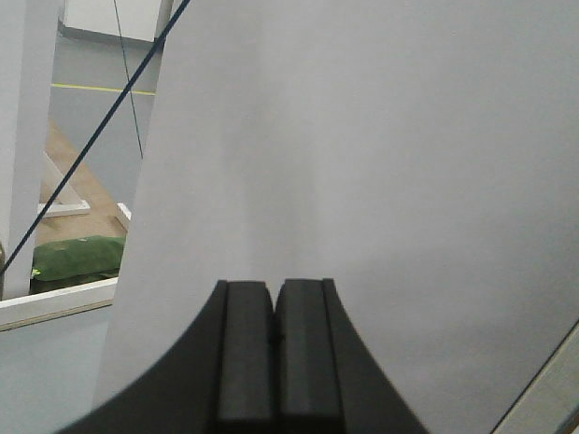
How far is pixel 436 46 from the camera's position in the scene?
0.357 meters

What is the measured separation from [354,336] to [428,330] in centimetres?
33.5

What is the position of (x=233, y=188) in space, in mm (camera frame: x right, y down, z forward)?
(-67, -35, 555)

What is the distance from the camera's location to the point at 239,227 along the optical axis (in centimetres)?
55.2

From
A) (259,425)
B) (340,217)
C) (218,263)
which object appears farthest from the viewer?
(218,263)

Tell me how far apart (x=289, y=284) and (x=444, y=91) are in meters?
0.299

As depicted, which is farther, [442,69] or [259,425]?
[442,69]

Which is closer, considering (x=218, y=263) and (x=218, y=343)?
(x=218, y=343)

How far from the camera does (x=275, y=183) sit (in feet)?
1.654

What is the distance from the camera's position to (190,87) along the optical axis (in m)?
0.583

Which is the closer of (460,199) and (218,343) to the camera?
(218,343)

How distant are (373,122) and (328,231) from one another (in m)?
0.113

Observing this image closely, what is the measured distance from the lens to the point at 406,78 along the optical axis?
1.258 ft

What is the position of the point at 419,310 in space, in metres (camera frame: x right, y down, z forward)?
(0.111, 0.080, 0.406)

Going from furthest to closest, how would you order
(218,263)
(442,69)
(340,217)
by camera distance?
(218,263), (340,217), (442,69)

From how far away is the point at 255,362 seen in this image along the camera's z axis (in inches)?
3.32

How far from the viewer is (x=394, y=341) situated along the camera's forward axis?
40.9cm

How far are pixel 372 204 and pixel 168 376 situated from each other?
1.173 ft

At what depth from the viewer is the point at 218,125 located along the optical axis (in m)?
0.566

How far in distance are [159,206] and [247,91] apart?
0.245 m

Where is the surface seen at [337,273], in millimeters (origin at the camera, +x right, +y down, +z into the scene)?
(46, 54, 451)

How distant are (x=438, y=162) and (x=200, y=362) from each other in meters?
0.325

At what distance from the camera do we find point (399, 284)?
41.6 centimetres
